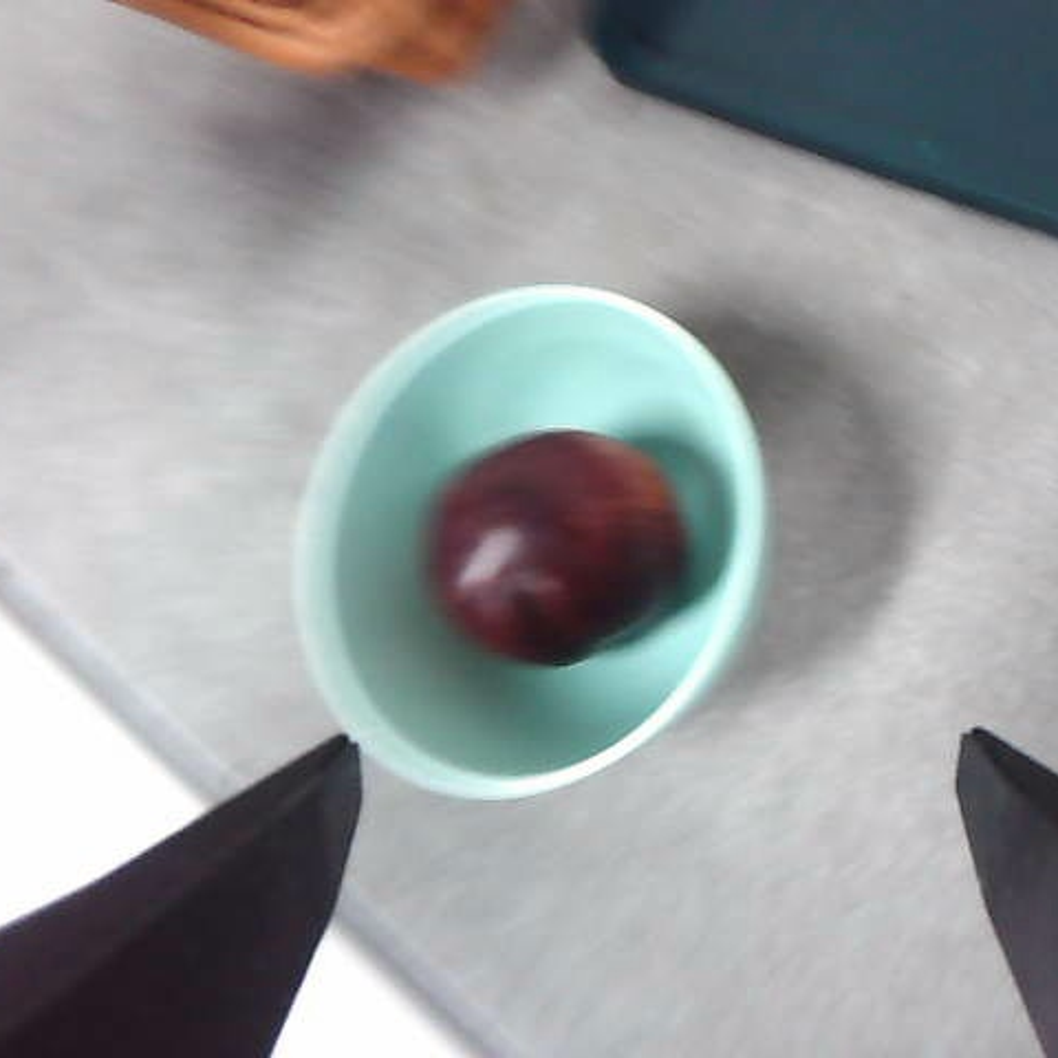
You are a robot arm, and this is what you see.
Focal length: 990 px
I need the width of the bowl.
A) 6.2 centimeters
B) 11.5 centimeters
B
So how far away from us is the brown wicker basket in this picture?
A) 6.5 centimeters
B) 3.0 centimeters
C) 30.9 centimeters
D) 14.1 centimeters
C
